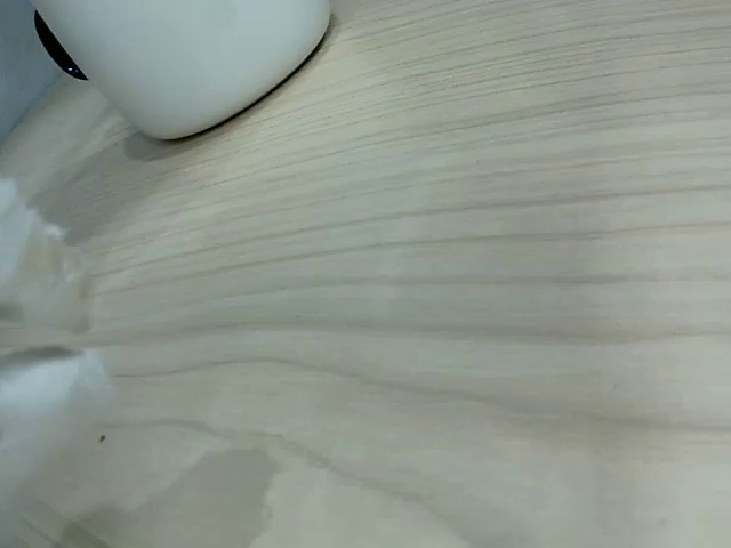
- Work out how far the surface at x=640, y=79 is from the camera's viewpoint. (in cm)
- 11.8 cm from the camera.
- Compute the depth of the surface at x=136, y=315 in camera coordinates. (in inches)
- It's roughly 5.7 in from the lens.
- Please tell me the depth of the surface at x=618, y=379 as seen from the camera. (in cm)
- The depth is 8.0 cm.
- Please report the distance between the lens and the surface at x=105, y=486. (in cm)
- Maybe 11.0 cm.
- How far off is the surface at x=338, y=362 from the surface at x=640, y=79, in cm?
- It comes to 7.7 cm.
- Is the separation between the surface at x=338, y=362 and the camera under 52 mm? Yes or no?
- No.
